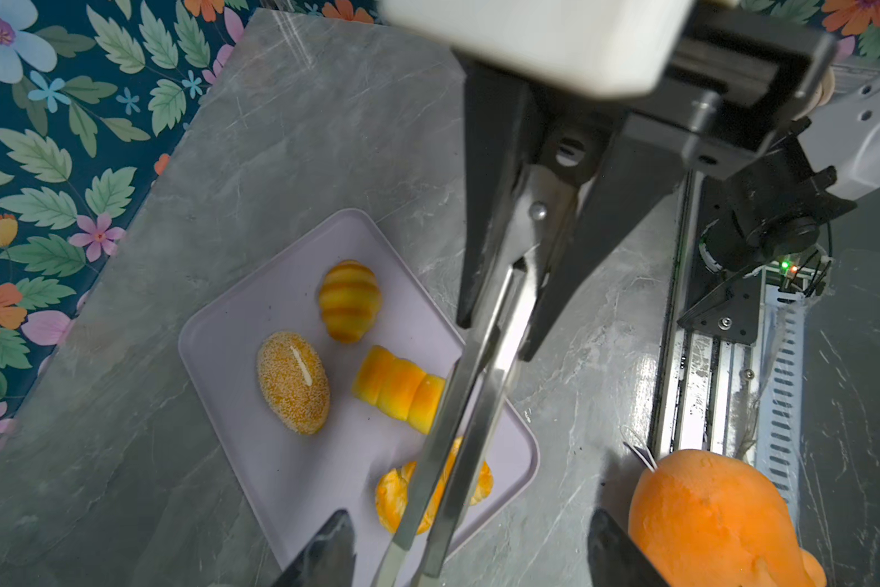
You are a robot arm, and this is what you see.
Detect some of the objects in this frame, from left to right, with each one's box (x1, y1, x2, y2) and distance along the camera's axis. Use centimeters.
- yellow bread roll: [257, 331, 330, 435], 37.7 cm
- yellow bread roll: [318, 260, 382, 344], 40.4 cm
- yellow bread roll: [352, 345, 396, 406], 34.9 cm
- orange croissant: [352, 345, 445, 435], 34.4 cm
- yellow bread roll: [376, 438, 494, 534], 34.5 cm
- yellow bread roll: [377, 358, 425, 421], 34.7 cm
- yellow bread roll: [407, 374, 446, 435], 34.0 cm

